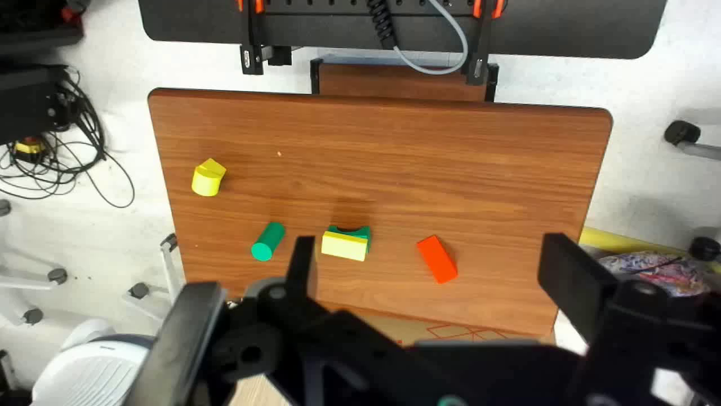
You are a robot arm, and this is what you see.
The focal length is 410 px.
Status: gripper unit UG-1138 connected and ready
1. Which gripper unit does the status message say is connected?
UG-1138
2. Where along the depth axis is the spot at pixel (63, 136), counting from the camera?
Approx. 151.9 cm
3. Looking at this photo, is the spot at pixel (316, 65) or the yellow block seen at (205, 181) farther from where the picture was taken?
The spot at pixel (316, 65)
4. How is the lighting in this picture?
The scene is brightly and fairly evenly lit, with the pale floor looking very bright.
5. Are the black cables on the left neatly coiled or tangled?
They are tangled in a loose, messy bundle.
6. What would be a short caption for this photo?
Toy blocks on a wooden table
